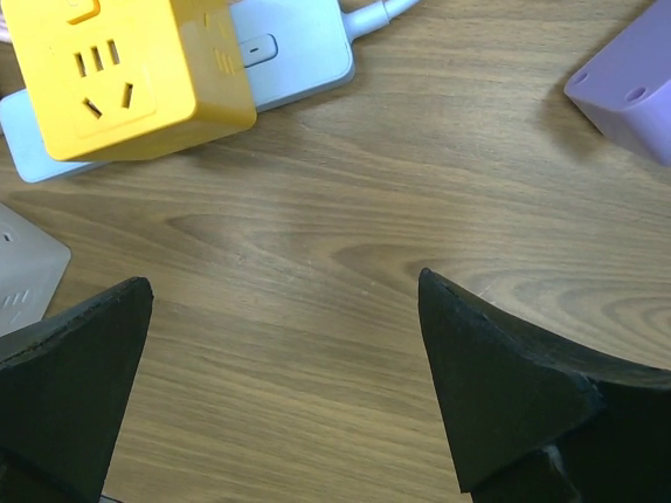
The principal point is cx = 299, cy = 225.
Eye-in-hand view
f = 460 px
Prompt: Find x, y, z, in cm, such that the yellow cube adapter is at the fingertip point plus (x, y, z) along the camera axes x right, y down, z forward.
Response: (-5.0, -7.2, -0.7)

